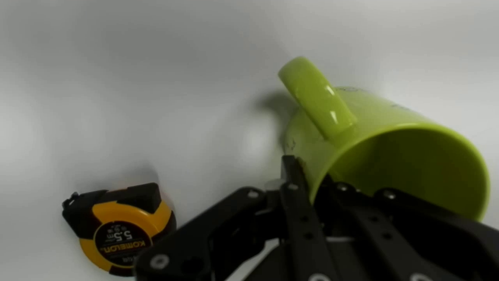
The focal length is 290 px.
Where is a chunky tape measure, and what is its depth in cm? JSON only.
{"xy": [123, 230], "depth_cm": 21.0}
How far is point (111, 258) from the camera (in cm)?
22.2
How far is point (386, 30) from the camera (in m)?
0.198
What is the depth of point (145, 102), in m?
0.211
